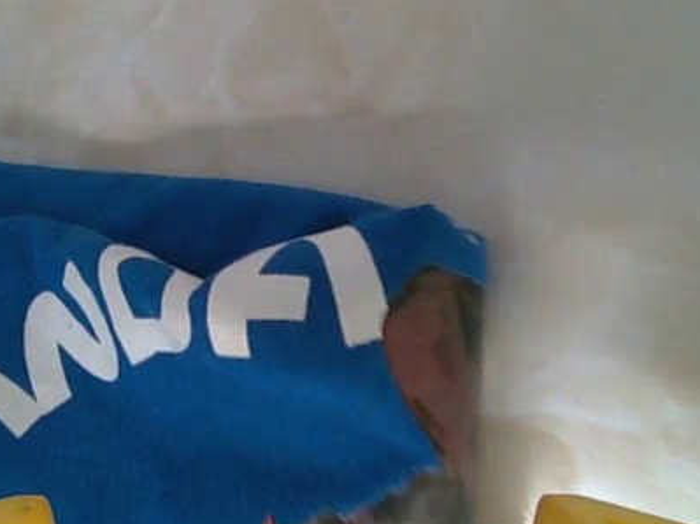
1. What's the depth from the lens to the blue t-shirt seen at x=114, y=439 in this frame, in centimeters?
About 12.4 centimeters from the camera.
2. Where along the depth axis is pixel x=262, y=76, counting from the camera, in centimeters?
Estimated at 14.6 centimeters.
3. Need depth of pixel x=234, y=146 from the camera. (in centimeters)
Pixel x=234, y=146 sits about 15.2 centimeters away.
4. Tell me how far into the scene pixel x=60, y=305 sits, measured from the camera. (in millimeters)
Its depth is about 137 millimeters.
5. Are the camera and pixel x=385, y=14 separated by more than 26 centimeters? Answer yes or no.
no
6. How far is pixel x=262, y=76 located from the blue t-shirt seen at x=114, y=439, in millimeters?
Close to 79 millimeters.
